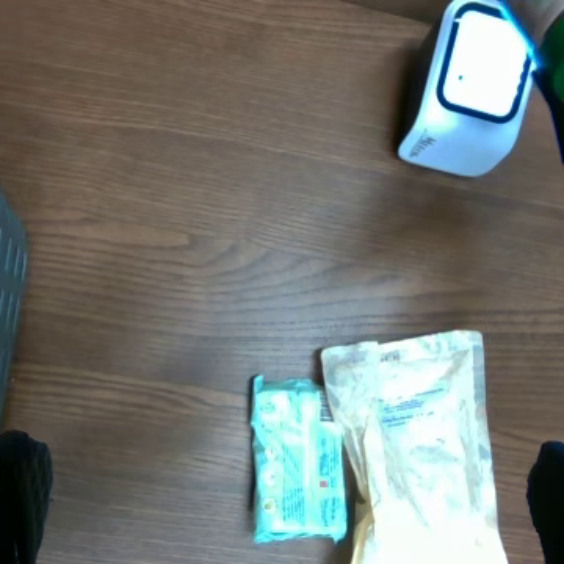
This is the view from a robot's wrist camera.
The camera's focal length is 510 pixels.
Determine the left-right offset of the white barcode scanner from the fingertips. Give it in millimetres. Count right as positive.
150
How far in front of the end effector tip, along its axis, is the teal packet in millimetres?
237
From the camera's perspective on the wrist, up or down to point at the white barcode scanner?
up
How far is the white barcode scanner beyond where the jaws currently end, along the gripper axis in millimetres?
373
